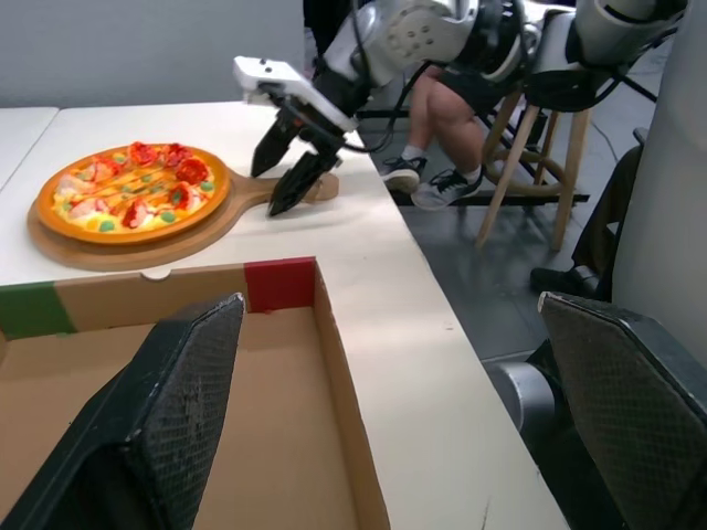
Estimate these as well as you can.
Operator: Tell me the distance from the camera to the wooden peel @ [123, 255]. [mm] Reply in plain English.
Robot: Looks like 354 millimeters.
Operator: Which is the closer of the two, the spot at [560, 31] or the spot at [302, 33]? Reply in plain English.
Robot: The spot at [560, 31], I think.
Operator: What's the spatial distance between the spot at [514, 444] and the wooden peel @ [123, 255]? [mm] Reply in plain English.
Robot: 326 millimeters
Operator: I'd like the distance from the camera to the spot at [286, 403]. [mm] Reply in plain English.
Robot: Roughly 267 millimeters.
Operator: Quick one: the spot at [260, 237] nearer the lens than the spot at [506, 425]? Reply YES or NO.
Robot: NO
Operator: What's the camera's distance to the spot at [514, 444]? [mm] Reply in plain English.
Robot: I'd say 262 millimeters.
